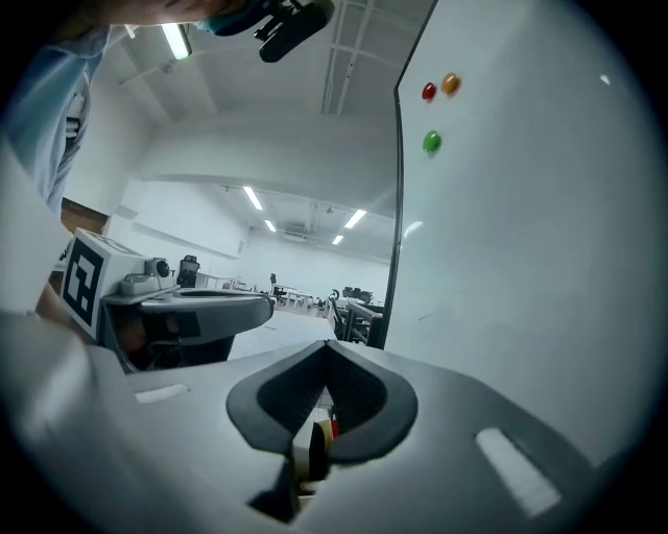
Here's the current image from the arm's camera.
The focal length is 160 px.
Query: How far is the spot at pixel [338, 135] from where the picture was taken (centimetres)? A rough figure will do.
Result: 163 centimetres
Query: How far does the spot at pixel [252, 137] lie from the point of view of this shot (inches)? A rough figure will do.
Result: 59 inches
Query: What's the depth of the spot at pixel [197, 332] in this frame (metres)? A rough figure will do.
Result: 0.09 metres
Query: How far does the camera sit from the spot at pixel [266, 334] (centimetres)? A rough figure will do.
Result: 100 centimetres
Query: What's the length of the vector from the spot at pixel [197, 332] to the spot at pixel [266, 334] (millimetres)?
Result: 1080 millimetres
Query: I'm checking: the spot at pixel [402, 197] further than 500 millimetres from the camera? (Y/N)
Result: N
